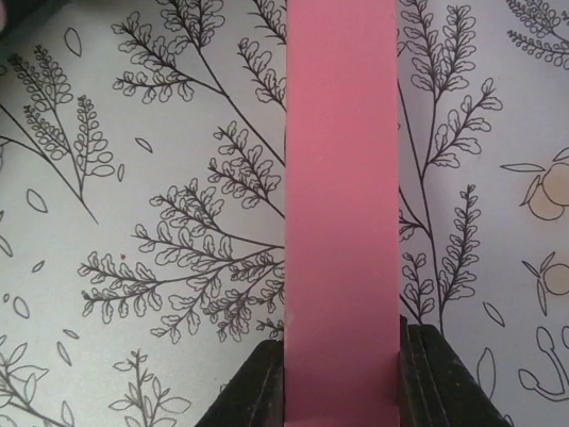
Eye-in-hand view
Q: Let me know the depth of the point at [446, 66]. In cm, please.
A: 9.8 cm from the camera.
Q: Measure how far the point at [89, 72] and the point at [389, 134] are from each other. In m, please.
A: Just about 0.070 m.
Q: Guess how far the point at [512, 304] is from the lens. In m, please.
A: Roughly 0.094 m.
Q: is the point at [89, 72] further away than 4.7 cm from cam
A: yes
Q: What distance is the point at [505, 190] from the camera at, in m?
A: I'd say 0.095 m.
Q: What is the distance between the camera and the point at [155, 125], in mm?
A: Somewhere near 105 mm.
